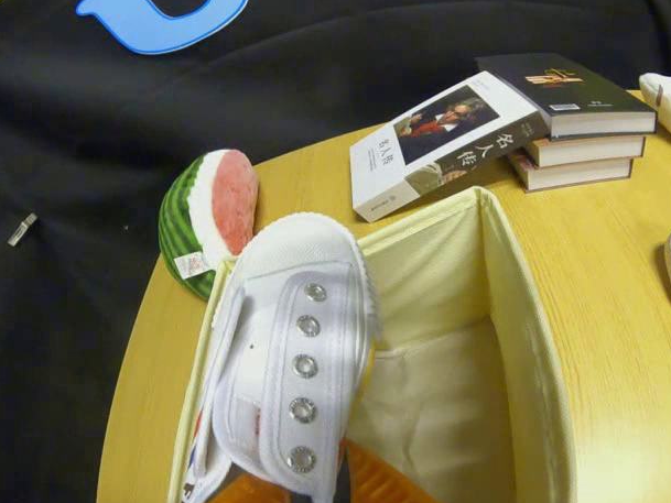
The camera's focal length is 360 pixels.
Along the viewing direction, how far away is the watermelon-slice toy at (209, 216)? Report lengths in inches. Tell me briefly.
Around 18.7 in.

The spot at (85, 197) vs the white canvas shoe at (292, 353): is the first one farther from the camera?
yes

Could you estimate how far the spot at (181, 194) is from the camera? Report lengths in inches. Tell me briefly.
Approximately 19.8 in.

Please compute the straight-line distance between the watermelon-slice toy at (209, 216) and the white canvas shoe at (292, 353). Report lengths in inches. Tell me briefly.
roughly 15.8 in

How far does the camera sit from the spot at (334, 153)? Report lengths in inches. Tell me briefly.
It's about 26.7 in away.

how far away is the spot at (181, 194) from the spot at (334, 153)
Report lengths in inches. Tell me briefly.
12.2 in

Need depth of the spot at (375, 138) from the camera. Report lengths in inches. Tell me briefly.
I'd estimate 21.8 in.

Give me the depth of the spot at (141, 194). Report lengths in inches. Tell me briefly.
The depth is 32.9 in.

